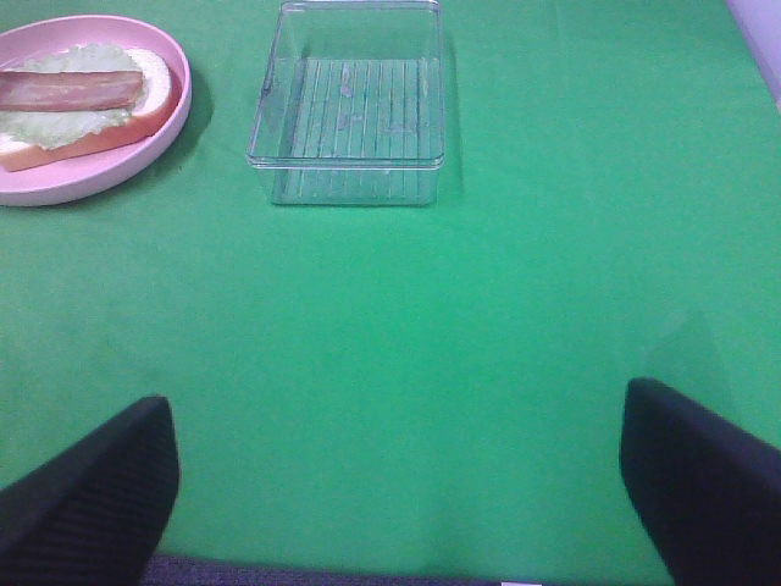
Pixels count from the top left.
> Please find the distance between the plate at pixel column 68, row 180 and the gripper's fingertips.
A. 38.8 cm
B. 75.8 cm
A
